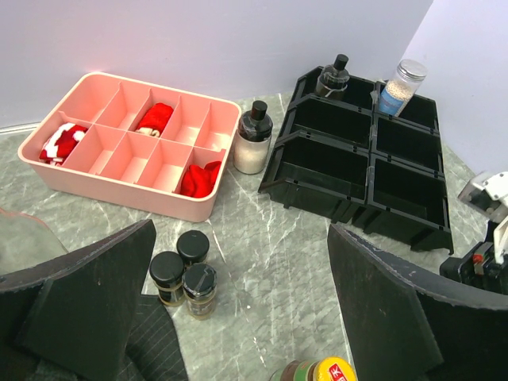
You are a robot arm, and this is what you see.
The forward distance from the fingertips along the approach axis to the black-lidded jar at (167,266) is 8.3 cm.
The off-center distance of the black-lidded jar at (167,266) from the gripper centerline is 9.7 cm to the left.
